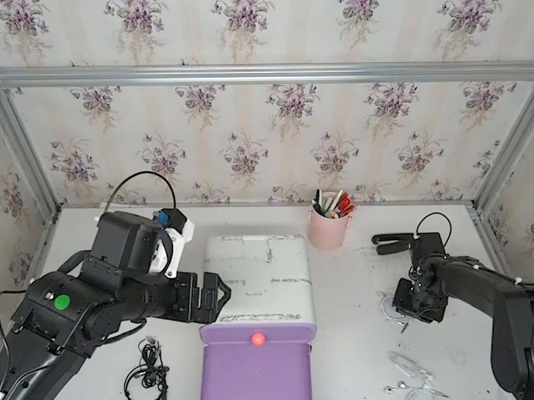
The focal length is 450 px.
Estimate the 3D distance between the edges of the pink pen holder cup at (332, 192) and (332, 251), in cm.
14.5
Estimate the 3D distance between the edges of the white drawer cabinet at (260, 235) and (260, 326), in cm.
18.1
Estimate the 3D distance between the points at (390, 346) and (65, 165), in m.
0.91
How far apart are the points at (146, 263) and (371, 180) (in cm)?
86.8
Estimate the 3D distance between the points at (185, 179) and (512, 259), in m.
0.88
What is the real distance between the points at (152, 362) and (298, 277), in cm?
36.6
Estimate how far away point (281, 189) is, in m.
1.25
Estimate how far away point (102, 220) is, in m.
0.48
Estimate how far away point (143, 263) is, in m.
0.51
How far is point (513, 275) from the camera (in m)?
1.15
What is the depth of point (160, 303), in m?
0.56
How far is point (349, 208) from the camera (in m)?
1.06
